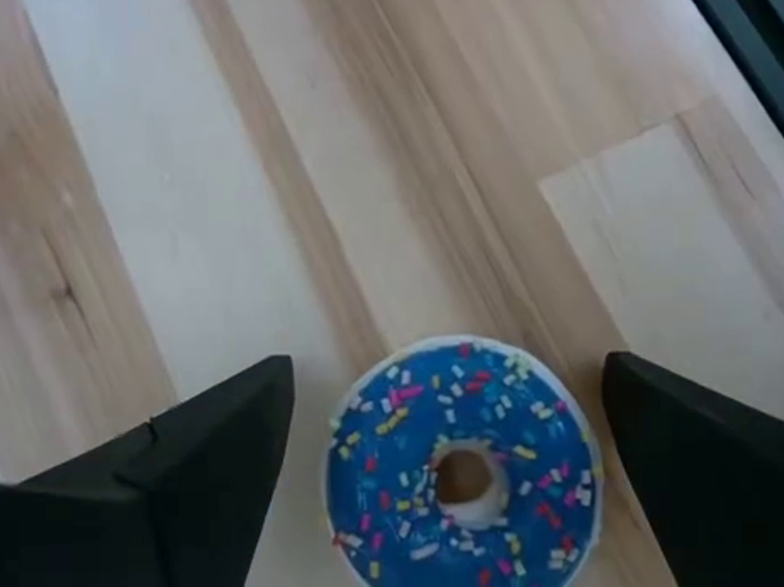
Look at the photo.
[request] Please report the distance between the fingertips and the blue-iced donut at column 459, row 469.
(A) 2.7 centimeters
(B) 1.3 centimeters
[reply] A
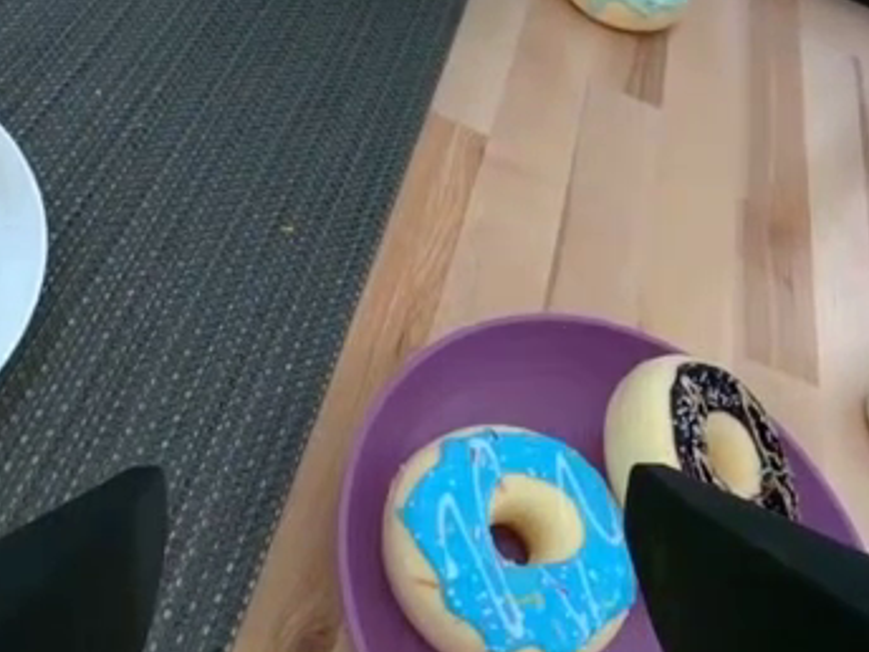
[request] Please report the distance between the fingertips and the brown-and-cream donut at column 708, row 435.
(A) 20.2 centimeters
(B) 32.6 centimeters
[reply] A
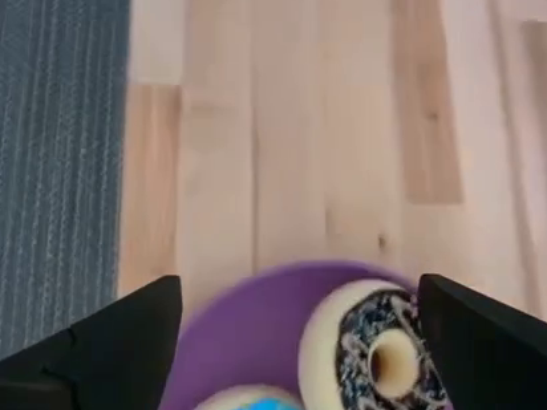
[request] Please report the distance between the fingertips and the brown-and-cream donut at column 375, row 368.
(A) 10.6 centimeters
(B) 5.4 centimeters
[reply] A
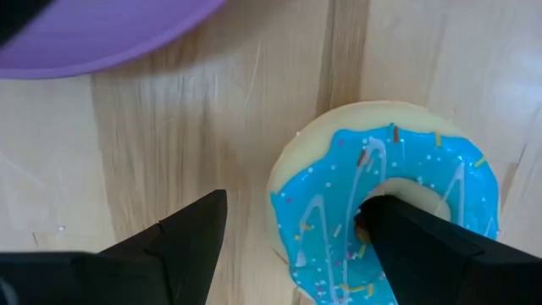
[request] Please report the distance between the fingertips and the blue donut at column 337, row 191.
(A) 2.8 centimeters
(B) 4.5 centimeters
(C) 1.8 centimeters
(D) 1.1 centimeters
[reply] A
